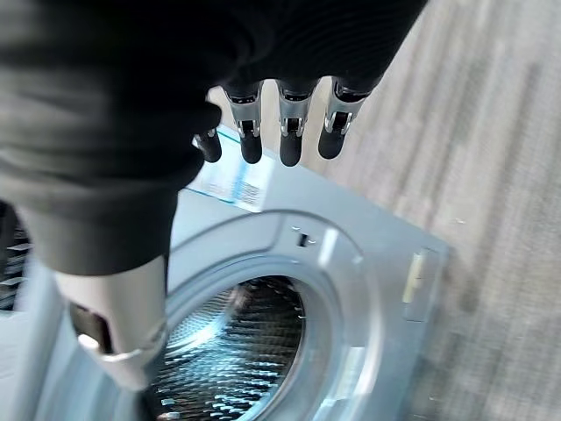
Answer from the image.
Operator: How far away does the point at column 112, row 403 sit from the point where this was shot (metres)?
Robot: Around 0.247 m.
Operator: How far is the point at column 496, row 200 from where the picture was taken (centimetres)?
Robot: Maybe 55.3 cm.
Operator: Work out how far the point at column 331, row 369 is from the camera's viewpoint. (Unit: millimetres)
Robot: Depth: 429 mm.
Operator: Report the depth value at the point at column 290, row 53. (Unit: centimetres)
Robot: The depth is 7.4 cm.
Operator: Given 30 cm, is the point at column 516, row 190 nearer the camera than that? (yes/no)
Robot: No.
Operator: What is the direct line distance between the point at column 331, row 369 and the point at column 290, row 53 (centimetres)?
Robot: 45.6 cm
